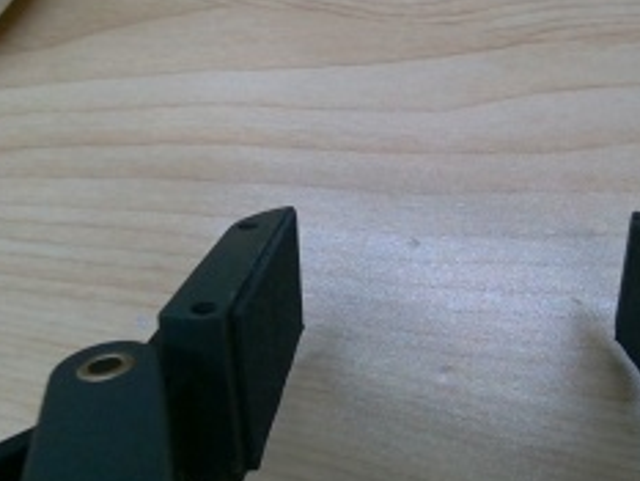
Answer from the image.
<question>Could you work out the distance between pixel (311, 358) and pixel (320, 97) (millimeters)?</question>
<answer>About 62 millimeters.</answer>
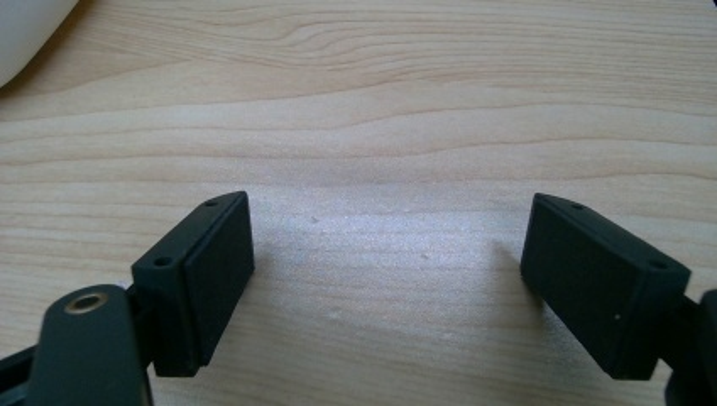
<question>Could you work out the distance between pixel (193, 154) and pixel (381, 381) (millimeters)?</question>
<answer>About 89 millimeters.</answer>
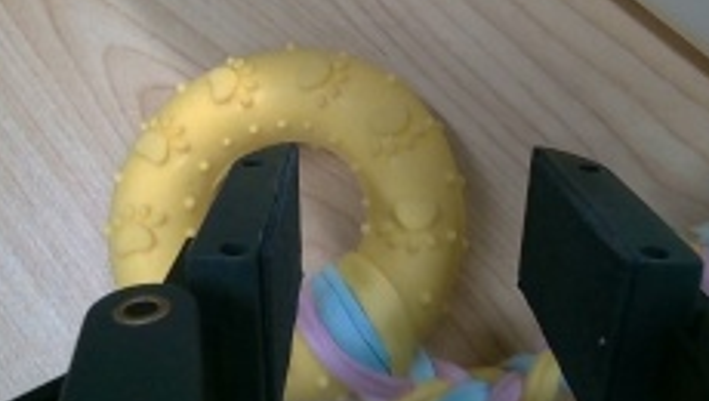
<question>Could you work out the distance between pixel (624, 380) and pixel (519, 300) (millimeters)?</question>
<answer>About 58 millimeters.</answer>
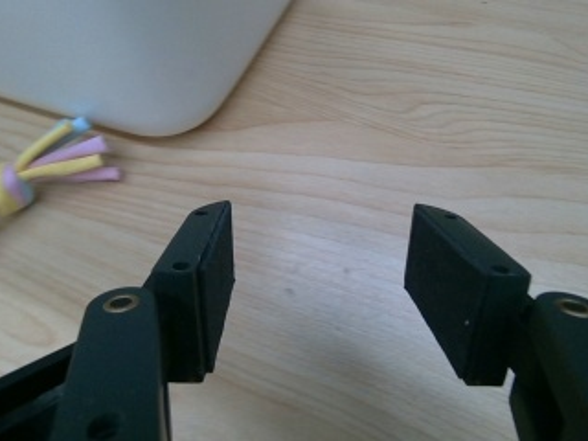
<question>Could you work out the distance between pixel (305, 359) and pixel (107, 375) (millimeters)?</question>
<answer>About 92 millimeters.</answer>
